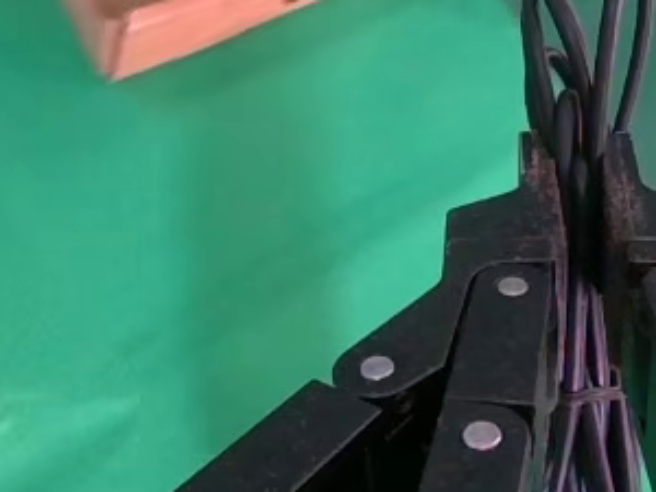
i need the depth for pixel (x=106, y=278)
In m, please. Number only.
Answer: 0.383
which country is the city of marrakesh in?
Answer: marrakesh is in morocco.
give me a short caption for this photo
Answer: gripper holding a bundled cable
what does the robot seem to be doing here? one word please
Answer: gripping
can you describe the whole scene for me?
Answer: a black gripper with round metal pins is holding a dark cable that's been looped and tied into a bundle. below it is a smooth green surface, and the corner of something wooden, like a box or tray, shows at the top left.
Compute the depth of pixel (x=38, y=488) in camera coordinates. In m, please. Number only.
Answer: 0.358
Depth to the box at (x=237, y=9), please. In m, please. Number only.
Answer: 0.394
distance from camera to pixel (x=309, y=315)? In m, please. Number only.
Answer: 0.401
